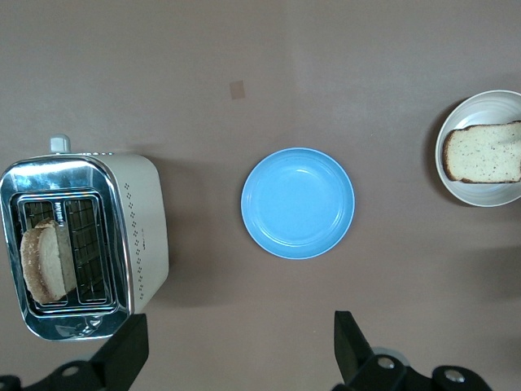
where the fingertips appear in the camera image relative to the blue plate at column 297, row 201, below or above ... Below
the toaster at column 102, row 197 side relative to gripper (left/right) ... Left
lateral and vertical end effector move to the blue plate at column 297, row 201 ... 7.1 centimeters right, then 2.2 centimeters up
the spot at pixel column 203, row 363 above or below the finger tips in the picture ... Below
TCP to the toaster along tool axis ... 23.4 centimeters
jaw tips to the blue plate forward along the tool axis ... 40.9 centimeters
